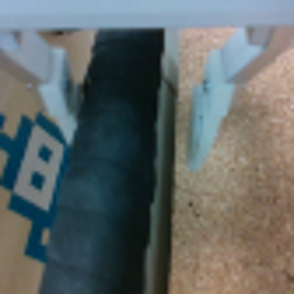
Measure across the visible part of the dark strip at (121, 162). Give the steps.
Actual span ~ 2.8 cm
Opposite edges: (71, 157), (151, 166)
Span in pixels = sqrt((151 - 71)**2 + (166 - 157)**2) = 81 px
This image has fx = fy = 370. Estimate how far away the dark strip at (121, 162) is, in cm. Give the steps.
Distance = focal length * actual span / span in pixels = 370 * 2.8 / 81 = 12.8 cm
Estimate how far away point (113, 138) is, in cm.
13.0
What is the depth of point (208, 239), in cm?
25.1
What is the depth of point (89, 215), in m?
0.12
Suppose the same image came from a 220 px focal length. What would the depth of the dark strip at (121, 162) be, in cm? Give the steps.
Distance = focal length * actual span / span in pixels = 220 * 2.8 / 81 = 7.6 cm
